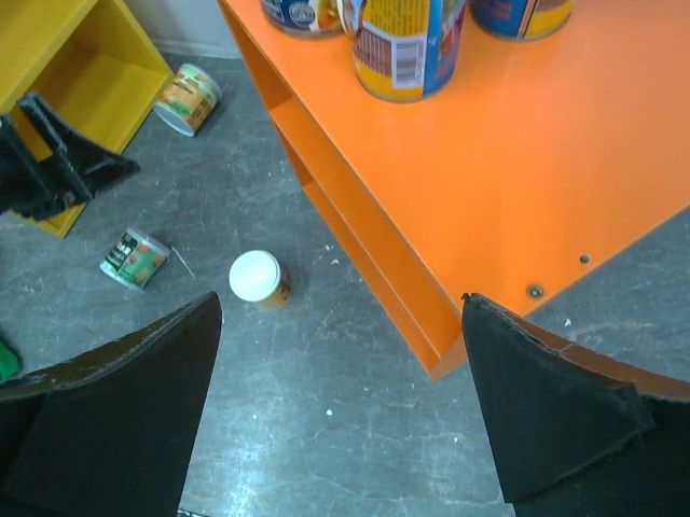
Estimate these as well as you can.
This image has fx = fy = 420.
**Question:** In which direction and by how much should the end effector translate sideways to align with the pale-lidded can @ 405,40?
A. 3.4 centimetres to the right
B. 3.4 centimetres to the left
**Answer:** A. 3.4 centimetres to the right

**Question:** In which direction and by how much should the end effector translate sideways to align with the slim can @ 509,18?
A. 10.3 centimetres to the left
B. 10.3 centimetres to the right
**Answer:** B. 10.3 centimetres to the right

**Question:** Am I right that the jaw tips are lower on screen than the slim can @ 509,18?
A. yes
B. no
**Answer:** A. yes

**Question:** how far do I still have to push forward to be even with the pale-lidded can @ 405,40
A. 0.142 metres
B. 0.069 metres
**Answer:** A. 0.142 metres

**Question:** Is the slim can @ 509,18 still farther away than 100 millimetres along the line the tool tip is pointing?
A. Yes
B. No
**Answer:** A. Yes

